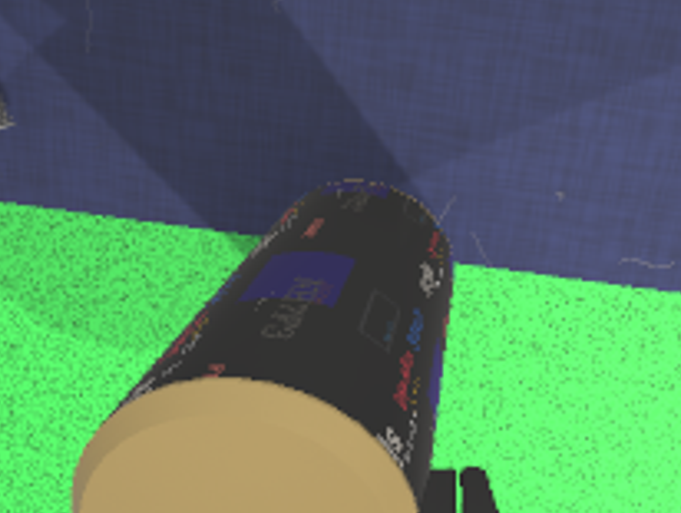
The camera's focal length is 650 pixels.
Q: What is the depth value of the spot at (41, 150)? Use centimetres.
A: Around 24.8 centimetres
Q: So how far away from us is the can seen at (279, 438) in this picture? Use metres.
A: Around 0.119 metres
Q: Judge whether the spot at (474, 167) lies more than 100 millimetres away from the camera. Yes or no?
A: Yes
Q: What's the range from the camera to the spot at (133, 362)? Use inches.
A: Around 11.1 inches
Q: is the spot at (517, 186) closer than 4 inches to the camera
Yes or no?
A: No
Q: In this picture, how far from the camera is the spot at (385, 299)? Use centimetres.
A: Around 15.8 centimetres
